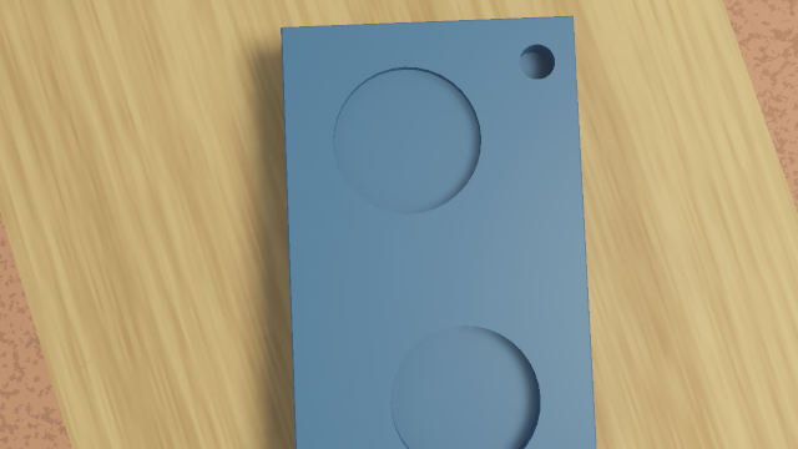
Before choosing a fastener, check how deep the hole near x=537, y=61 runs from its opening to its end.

1.0cm

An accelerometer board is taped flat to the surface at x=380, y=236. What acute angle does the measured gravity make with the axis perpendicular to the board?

0°

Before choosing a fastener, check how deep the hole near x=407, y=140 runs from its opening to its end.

0.4cm

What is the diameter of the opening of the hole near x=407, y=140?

4.4cm

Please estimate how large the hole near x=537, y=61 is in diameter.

1.1cm

